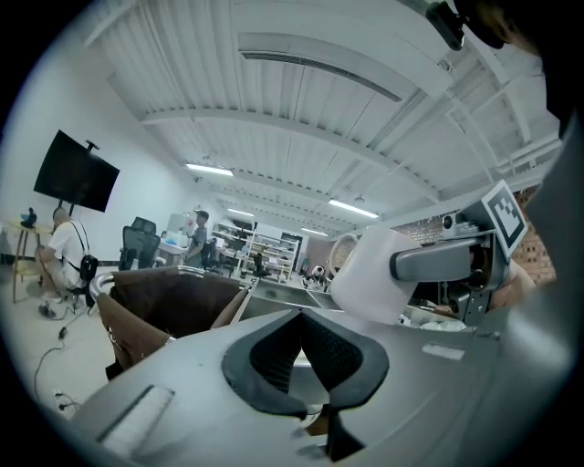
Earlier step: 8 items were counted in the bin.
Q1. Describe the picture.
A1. A fisheye view from a gripper shows a white-walled workshop with a brown fabric bin, robot parts, a wall screen, and people in the background.

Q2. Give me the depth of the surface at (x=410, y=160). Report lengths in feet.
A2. 4.6 feet.

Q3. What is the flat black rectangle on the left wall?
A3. It is a wall-mounted screen, like a TV or monitor.

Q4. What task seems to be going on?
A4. Unclear, possibly handling laundry.

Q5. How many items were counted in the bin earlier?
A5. 8 items were counted in the bin.

